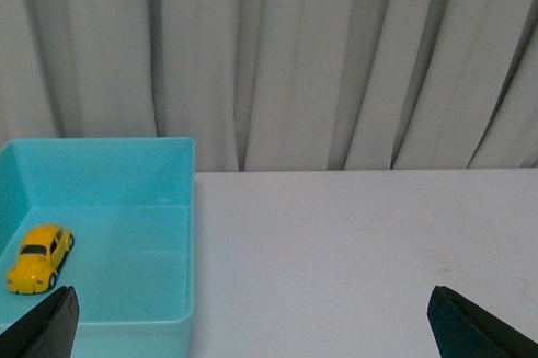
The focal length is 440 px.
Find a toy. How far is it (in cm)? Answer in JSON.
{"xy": [47, 243], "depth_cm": 45.6}
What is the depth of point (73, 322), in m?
0.100
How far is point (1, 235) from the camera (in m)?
0.517
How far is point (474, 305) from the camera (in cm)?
9.0
